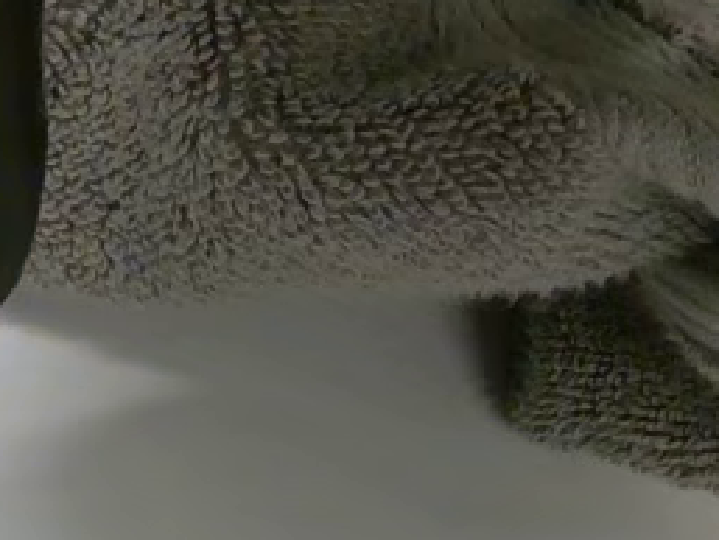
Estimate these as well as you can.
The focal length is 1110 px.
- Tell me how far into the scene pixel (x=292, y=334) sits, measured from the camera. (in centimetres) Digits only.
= 31.1
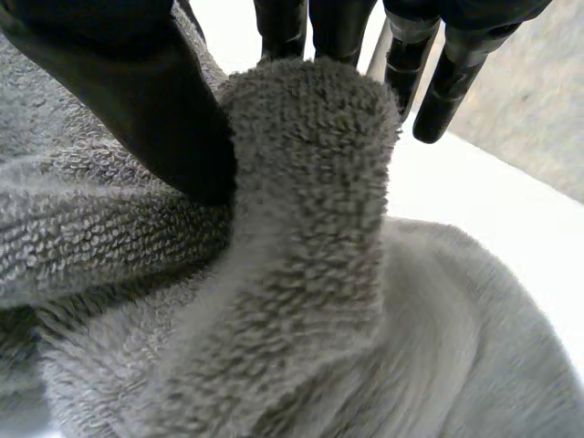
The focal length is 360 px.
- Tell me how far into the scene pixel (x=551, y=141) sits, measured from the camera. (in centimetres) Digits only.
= 51.2
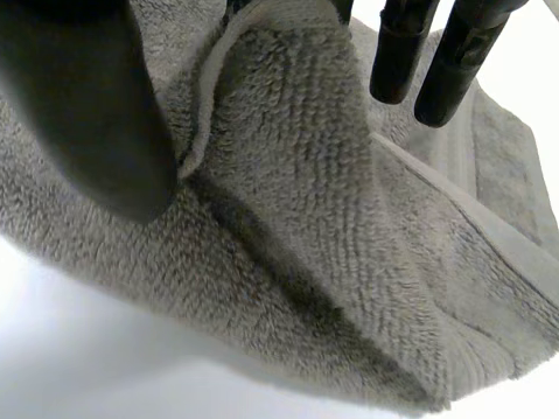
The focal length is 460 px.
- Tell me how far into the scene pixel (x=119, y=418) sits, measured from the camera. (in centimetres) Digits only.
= 22.0
